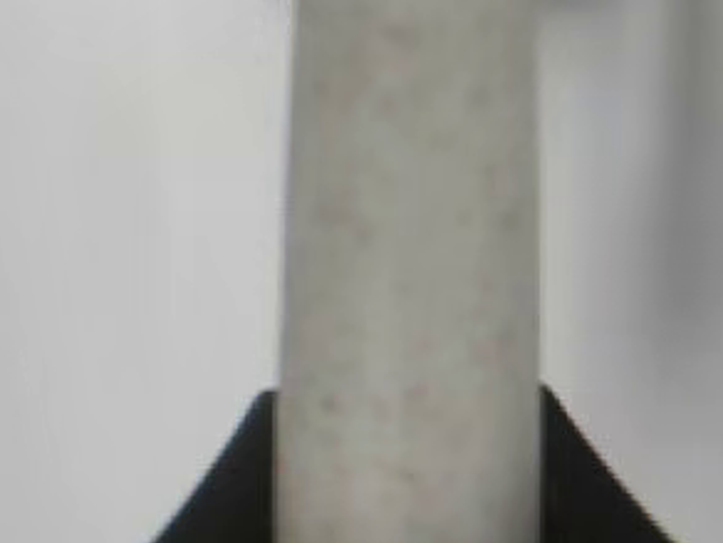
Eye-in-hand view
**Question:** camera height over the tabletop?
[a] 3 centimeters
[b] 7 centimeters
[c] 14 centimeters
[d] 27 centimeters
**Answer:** d

